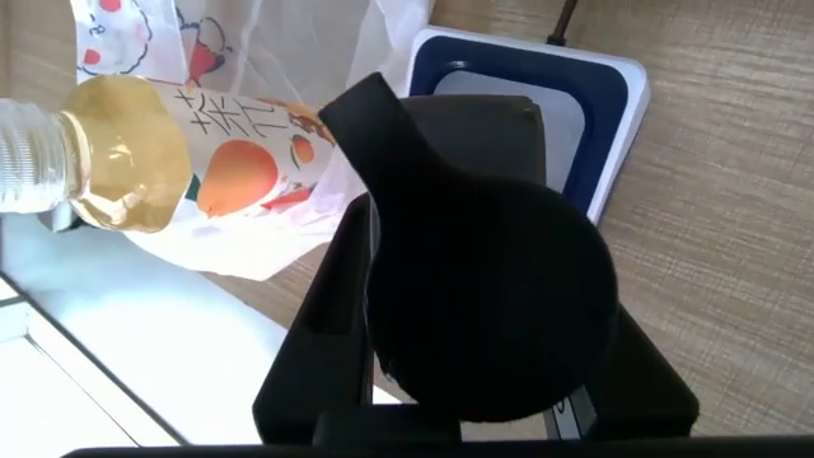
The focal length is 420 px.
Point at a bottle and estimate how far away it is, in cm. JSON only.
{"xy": [162, 154], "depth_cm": 16.8}
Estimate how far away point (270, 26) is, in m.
0.285
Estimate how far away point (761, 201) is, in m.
0.178
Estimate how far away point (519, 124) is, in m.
0.092
